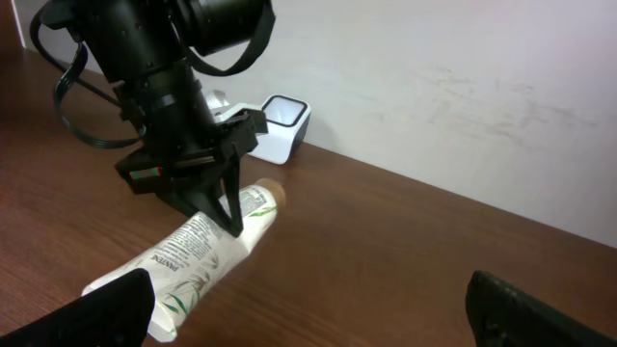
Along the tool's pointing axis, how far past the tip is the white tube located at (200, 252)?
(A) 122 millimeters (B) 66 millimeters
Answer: A
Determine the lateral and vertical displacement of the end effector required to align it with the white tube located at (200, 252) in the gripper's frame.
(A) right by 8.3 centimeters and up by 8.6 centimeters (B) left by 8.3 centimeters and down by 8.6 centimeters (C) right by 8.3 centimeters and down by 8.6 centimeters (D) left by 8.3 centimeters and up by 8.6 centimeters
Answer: B
